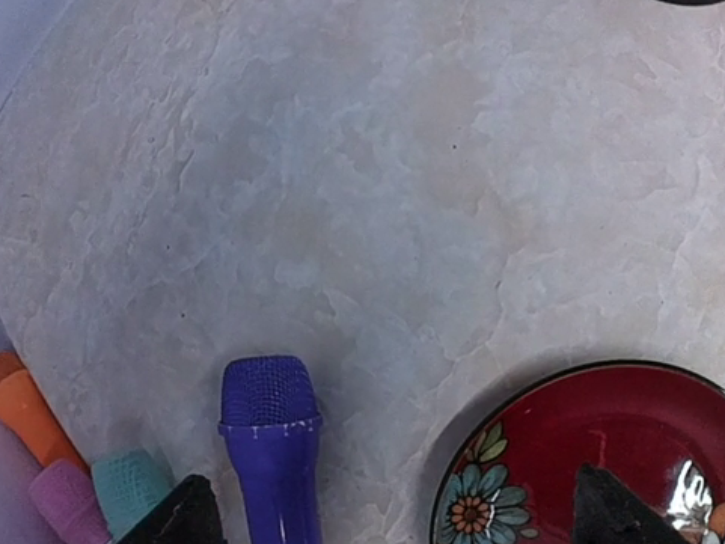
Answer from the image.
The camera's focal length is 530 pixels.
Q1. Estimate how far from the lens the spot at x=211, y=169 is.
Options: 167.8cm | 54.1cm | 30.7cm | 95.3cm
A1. 30.7cm

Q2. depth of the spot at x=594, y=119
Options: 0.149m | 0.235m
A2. 0.235m

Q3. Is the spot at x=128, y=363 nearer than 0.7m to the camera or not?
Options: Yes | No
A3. Yes

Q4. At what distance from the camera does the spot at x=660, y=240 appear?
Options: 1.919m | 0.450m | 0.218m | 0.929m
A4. 0.218m

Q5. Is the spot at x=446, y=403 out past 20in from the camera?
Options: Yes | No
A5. No

